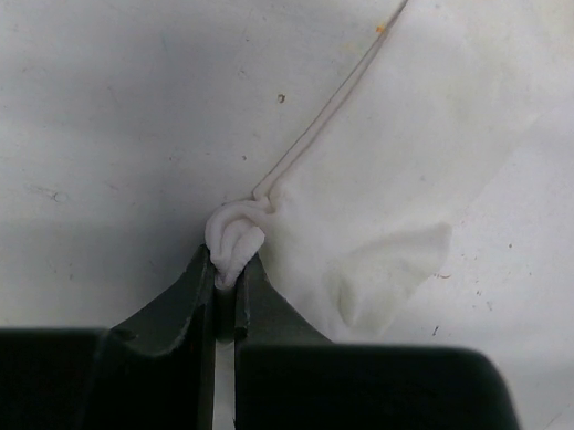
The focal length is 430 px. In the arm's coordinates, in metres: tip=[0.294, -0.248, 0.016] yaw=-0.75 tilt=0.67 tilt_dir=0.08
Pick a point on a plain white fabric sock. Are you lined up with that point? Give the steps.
Plain white fabric sock: at (496, 37)
Where the gripper would land if it went straight down: (222, 246)
Error right in the image ≈ 0.119 m
Error up in the image ≈ 0.070 m
Image right, in the arm's axes = (cos(yaw), sin(yaw)) = (cos(-0.75), sin(-0.75)) = (0.732, -0.682)
Image up, in the arm's axes = (-sin(yaw), cos(yaw)) = (0.682, 0.732)
Move = error right · image right + error up · image up = 0.119 · (0.732, -0.682) + 0.070 · (0.682, 0.732) = (0.135, -0.030) m
Target = tip + move = (0.294, -0.248) + (0.135, -0.030) = (0.429, -0.278) m
Distance to move = √(0.135² + (-0.030)²) = 0.138 m
Lined up (within 0.02 m)? 0.138 ≥ 0.02, so no
